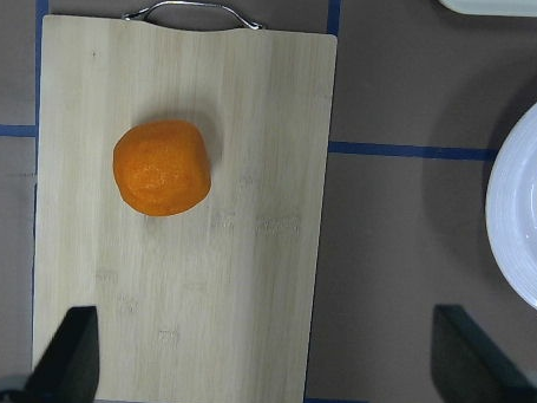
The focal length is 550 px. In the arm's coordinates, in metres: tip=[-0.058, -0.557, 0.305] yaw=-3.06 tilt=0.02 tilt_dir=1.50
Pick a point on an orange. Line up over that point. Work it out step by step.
Orange: at (162, 169)
Where the gripper would land: (233, 149)
Error right in the image ≈ -0.053 m
Error up in the image ≈ -0.004 m
Image right, in the arm's axes = (cos(yaw), sin(yaw)) = (cos(-3.06), sin(-3.06)) = (-0.997, -0.082)
Image up, in the arm's axes = (-sin(yaw), cos(yaw)) = (0.082, -0.997)
Move = error right · image right + error up · image up = -0.053 · (-0.997, -0.082) + (-0.004) · (0.082, -0.997) = (0.053, 0.008) m
New position = tip + move = (-0.058, -0.557) + (0.053, 0.008) = (-0.005, -0.549) m
Distance to move = √(0.053² + 0.008²) = 0.054 m
Lined up before moving (within 0.02 m)? 0.054 ≥ 0.02, so no
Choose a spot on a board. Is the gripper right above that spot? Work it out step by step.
Board: at (250, 266)
Where the gripper would land: (233, 149)
Error right in the image ≈ 0.014 m
Error up in the image ≈ -0.102 m
Image right, in the arm's axes = (cos(yaw), sin(yaw)) = (cos(-3.06), sin(-3.06)) = (-0.997, -0.082)
Image up, in the arm's axes = (-sin(yaw), cos(yaw)) = (0.082, -0.997)
Move = error right · image right + error up · image up = 0.014 · (-0.997, -0.082) + (-0.102) · (0.082, -0.997) = (-0.022, 0.101) m
New position = tip + move = (-0.058, -0.557) + (-0.022, 0.101) = (-0.080, -0.456) m
Distance to move = √((-0.022)² + 0.101²) = 0.103 m
Lined up (within 0.02 m)? 0.103 ≥ 0.02, so no
